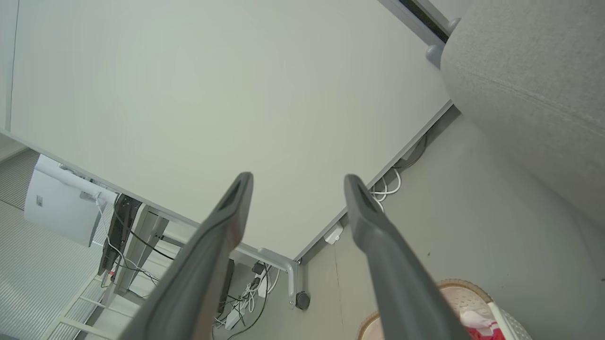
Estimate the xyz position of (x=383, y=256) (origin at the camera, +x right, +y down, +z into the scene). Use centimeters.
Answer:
(2.5, 2.6, 6.8)

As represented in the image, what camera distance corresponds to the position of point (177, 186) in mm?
854

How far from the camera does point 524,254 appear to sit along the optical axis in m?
0.422

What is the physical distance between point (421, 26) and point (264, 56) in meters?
0.427

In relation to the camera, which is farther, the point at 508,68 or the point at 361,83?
the point at 361,83

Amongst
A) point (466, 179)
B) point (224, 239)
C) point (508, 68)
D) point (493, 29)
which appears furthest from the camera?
point (466, 179)

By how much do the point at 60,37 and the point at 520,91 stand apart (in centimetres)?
99.6

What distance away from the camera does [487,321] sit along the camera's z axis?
354mm

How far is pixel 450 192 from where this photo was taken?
24.82 inches

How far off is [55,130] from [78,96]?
0.576ft

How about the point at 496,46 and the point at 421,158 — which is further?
the point at 421,158

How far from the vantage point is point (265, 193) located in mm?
872

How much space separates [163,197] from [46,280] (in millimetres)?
2358

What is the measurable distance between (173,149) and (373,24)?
0.715 metres

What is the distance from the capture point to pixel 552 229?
402 mm

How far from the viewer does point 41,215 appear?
1.085 meters

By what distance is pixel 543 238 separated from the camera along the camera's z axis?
0.408 metres

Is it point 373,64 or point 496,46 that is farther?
point 373,64

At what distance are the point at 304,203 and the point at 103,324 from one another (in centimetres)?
263.9

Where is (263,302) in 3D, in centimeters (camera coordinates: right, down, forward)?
(-20.9, 76.1, 130.7)

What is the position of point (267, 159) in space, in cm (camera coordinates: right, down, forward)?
(-11.0, -3.4, 79.6)

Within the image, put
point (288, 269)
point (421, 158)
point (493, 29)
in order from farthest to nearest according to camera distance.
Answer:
point (288, 269), point (421, 158), point (493, 29)

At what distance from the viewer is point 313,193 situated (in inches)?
34.38
